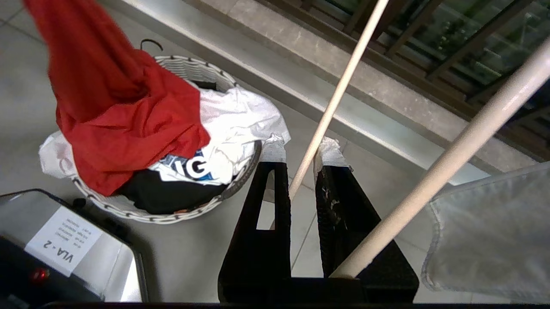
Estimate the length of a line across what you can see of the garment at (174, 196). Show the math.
Actual span ≈ 17.5 cm
Opposite edges: (121, 186), (206, 203)
Apparent span = √((206 - 121)² + (203 - 186)²) = 87 px
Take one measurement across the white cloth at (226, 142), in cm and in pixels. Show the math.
Actual span ≈ 21.9 cm
Opposite edges: (200, 182), (258, 94)
Apparent span = √((258 - 200)² + (182 - 94)²) = 105 px
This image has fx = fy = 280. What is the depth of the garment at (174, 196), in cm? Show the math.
Distance from the camera = focal length × actual span / apparent span = 280 × 17.5 / 87 = 56.3 cm
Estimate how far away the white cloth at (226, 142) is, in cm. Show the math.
Distance from the camera = focal length × actual span / apparent span = 280 × 21.9 / 105 = 58.4 cm
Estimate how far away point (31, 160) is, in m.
0.81
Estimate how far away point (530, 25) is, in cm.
58.4
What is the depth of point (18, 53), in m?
0.92
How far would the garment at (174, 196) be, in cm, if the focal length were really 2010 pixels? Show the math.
Distance from the camera = focal length × actual span / apparent span = 2010 × 17.5 / 87 = 404.3 cm
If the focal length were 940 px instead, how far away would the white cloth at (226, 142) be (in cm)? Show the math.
Distance from the camera = focal length × actual span / apparent span = 940 × 21.9 / 105 = 196.1 cm
